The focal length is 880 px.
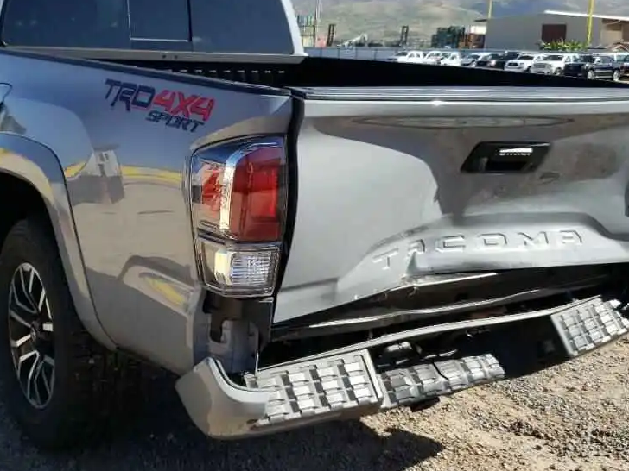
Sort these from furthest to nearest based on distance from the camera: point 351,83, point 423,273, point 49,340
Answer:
point 351,83 > point 49,340 > point 423,273

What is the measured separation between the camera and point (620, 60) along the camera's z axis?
147 ft

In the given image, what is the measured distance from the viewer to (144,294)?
9.18ft

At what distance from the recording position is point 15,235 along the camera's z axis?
3564 mm

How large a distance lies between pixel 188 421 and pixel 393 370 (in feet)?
4.36

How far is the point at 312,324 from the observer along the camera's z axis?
106 inches

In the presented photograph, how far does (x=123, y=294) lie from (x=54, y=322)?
55cm

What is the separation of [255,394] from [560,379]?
8.58ft

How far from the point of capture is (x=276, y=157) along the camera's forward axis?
8.01 feet

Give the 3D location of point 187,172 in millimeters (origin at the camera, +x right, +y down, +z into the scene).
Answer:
(-372, -185, 2556)

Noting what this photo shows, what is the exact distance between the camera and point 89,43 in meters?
4.57

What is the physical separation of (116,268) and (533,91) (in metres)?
1.50

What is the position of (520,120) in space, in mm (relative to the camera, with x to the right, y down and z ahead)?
(655, -368, 2899)

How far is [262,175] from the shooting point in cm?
243

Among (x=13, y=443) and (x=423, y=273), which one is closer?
(x=423, y=273)

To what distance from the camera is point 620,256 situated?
3.54 meters

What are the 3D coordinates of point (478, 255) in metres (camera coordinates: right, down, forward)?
(0.55, 0.07, 3.03)

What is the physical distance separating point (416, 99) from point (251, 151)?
0.55 meters

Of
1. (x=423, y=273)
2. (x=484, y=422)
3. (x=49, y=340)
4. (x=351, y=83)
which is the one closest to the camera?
(x=423, y=273)

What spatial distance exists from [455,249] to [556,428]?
1532 millimetres

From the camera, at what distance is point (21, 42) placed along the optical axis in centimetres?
434

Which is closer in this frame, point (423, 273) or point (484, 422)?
point (423, 273)

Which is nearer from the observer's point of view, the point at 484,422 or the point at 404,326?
the point at 404,326
